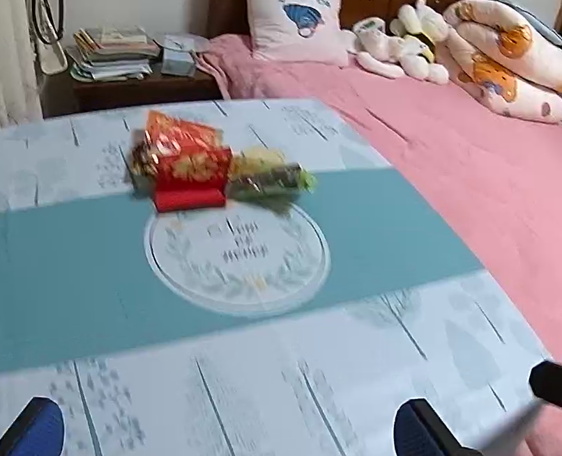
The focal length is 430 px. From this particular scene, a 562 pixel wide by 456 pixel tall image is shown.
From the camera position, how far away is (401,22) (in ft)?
5.534

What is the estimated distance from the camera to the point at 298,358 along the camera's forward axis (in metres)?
0.372

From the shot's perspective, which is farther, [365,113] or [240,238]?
[365,113]

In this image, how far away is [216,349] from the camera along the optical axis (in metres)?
0.363

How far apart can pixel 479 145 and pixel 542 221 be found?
355 millimetres

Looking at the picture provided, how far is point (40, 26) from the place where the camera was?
0.964 m

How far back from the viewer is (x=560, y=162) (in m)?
1.416

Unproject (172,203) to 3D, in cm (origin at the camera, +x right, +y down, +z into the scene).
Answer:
(-12.6, -3.0, 49.2)

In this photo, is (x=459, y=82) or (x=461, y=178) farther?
(x=459, y=82)

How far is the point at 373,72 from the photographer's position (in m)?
1.521

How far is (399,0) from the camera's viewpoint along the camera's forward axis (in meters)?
1.688

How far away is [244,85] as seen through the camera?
4.101 ft

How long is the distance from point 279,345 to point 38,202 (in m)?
0.337

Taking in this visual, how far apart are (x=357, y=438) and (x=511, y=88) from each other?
1.772 metres

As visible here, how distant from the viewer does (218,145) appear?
618mm

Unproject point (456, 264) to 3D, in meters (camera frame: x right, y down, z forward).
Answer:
(0.229, 0.042, 0.525)

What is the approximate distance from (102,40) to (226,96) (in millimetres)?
446

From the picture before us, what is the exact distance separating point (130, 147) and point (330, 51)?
1.091 metres

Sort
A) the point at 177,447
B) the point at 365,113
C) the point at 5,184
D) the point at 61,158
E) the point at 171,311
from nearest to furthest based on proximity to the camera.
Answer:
the point at 177,447, the point at 171,311, the point at 5,184, the point at 61,158, the point at 365,113

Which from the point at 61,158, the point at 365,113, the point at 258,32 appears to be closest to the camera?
the point at 61,158

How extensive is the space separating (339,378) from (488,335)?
202 mm

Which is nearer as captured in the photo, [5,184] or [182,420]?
[182,420]

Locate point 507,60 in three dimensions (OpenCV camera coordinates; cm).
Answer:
(97.6, -73.7, 155.7)
